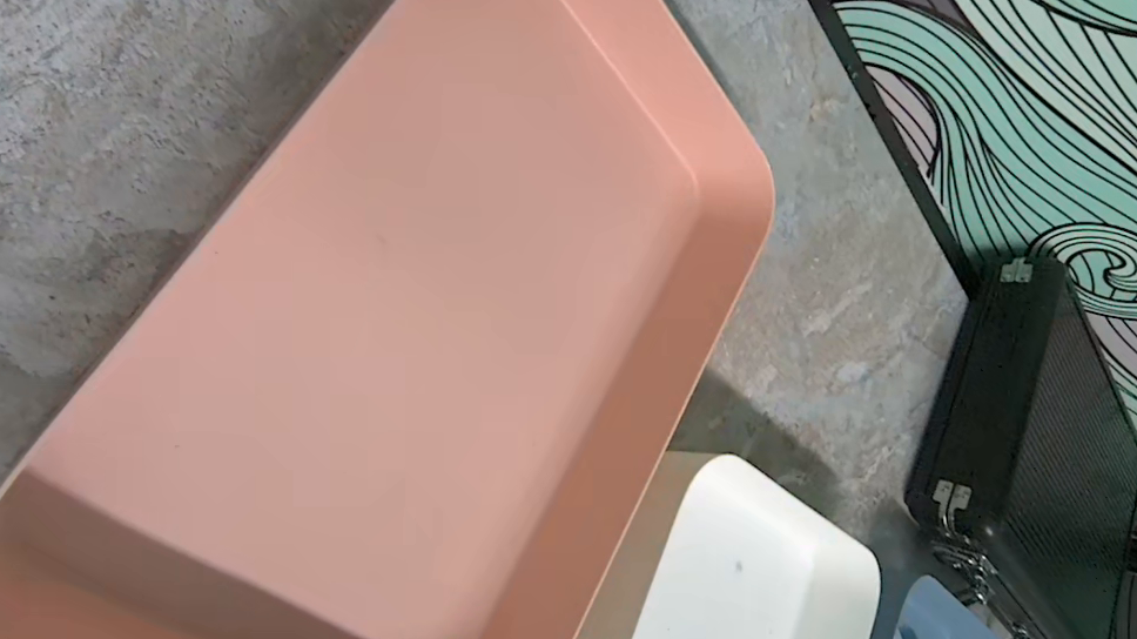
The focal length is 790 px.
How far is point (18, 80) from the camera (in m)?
0.213
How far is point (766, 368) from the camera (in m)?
0.436
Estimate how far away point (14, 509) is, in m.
0.215
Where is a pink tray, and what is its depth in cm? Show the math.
Location: (335, 477)
Endpoints: (223, 212), (622, 535)
Span in the image = sqrt((622 - 223)^2 + (535 - 212)^2) = 513 px
Physical span ≈ 18.1 cm
Distance = focal length * physical span / span in the image = 790 * 18.1 / 513 = 27.9 cm
